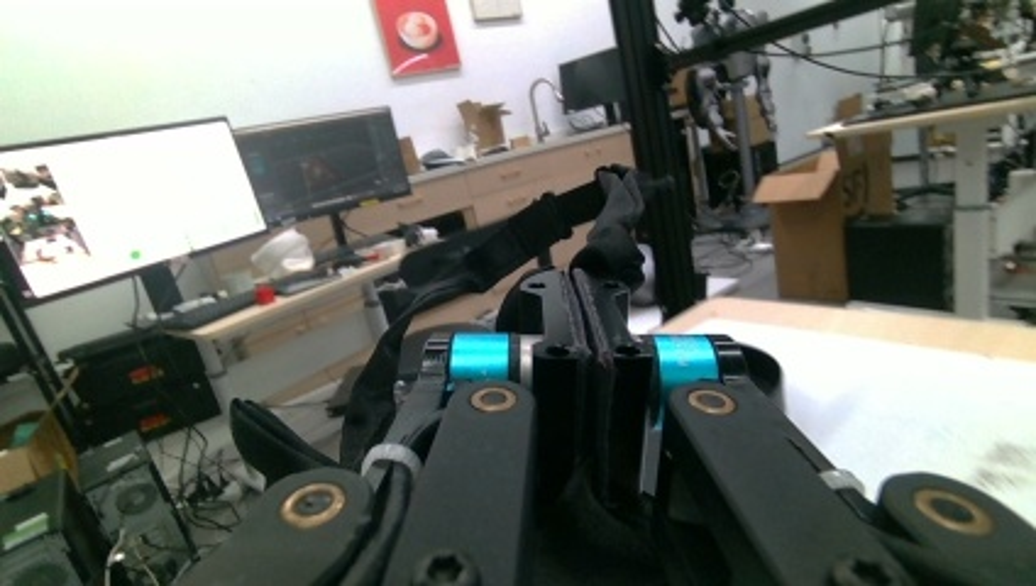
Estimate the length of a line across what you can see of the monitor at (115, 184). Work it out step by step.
Actual size ≈ 34.2 cm
Endpoints: (101, 135), (141, 268)
Apparent size = sqrt((141 - 101)^2 + (268 - 135)^2) = 139 px
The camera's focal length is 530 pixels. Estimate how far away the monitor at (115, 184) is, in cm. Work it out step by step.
Distance = focal length * actual size / apparent size = 530 * 34.2 / 139 = 130.4 cm
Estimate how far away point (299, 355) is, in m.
1.780
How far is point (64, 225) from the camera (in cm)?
126.6
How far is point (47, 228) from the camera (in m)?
1.243
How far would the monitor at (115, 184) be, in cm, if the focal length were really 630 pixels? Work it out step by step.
Distance = focal length * actual size / apparent size = 630 * 34.2 / 139 = 155.0 cm
